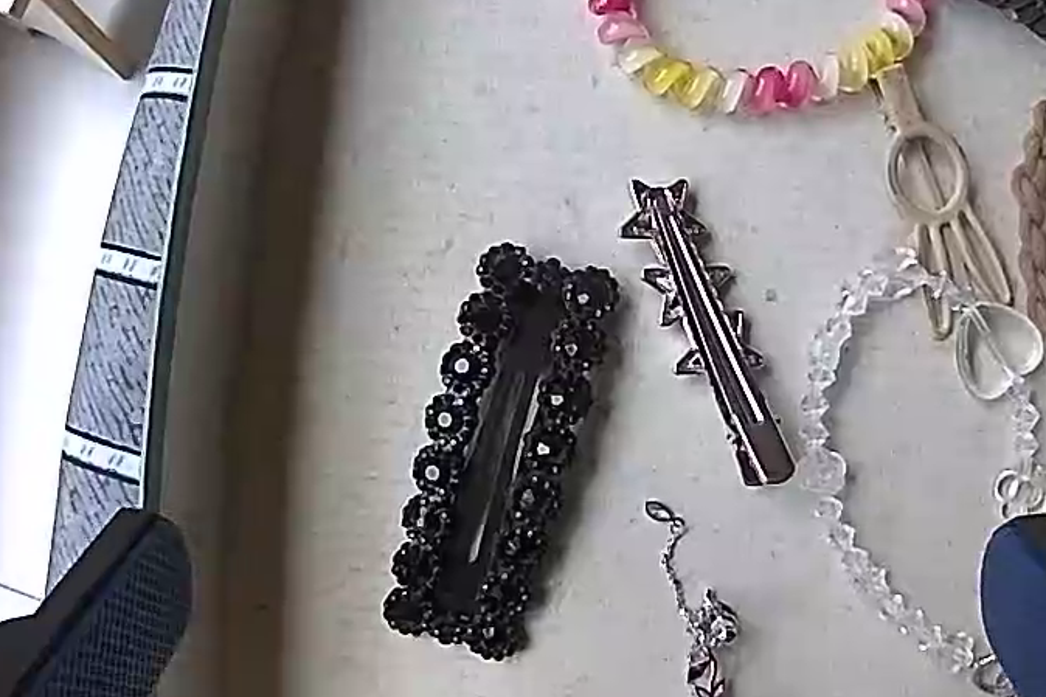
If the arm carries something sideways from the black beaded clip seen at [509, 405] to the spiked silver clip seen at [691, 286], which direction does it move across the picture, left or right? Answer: right
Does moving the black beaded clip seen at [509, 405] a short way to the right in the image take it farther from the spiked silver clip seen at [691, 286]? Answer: no
